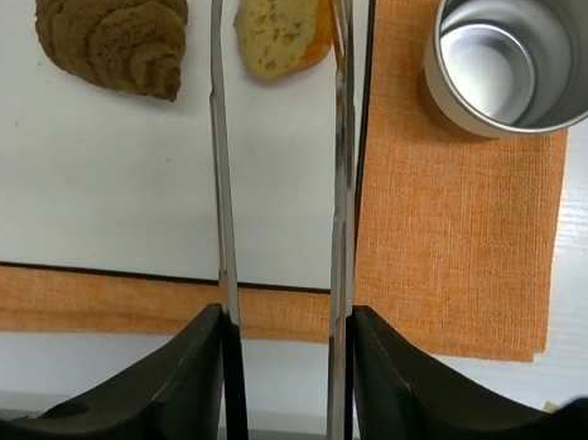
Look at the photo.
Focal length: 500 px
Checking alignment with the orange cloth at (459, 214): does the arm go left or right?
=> right
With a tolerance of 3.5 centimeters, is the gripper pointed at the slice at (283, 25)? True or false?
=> true
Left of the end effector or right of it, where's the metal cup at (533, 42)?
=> right
